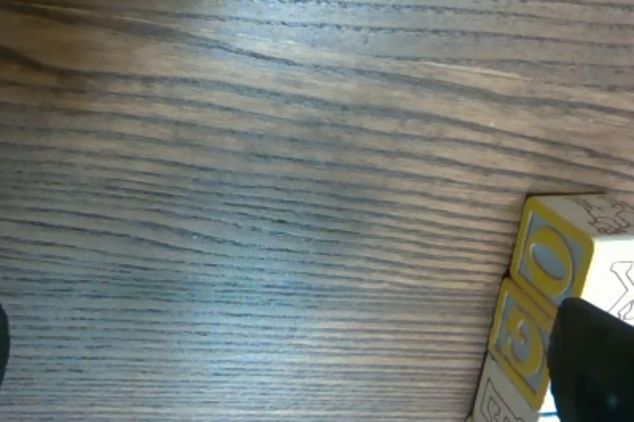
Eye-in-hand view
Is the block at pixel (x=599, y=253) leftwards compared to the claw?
no
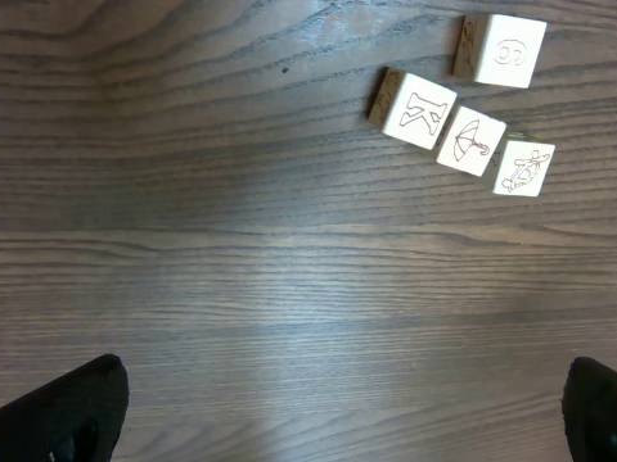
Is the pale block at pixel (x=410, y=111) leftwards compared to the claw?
no
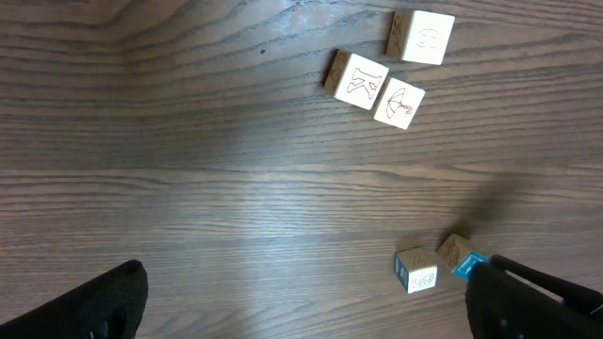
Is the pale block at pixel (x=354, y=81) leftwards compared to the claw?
no
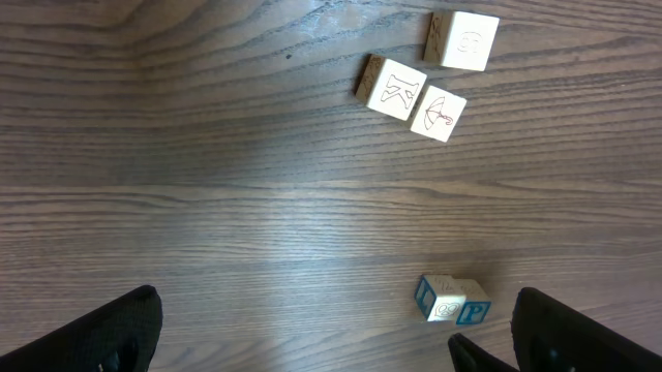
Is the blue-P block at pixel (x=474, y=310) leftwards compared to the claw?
no
